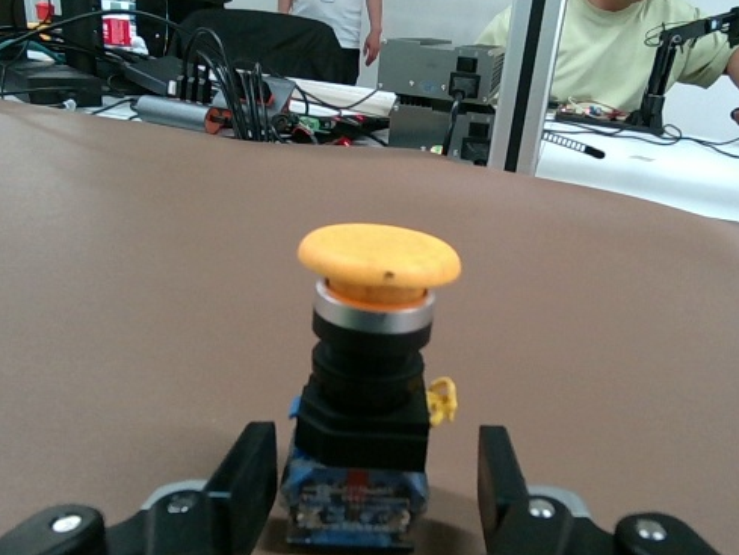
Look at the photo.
> How far off is the spot at (244, 224) from the spot at (473, 508)? I need it in centimetres. Reply in plain English.
About 24.8 cm apart.
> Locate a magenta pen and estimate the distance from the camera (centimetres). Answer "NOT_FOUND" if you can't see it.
NOT_FOUND
> Is the camera more than 50 cm away from the spot at (727, 17)? Answer yes or no.
Yes.
> Tell me the distance from the viewpoint to the button. I need it in centimetres. Reply in plain English. Answer "NOT_FOUND" if you can't see it.
About 13.1 cm from the camera.
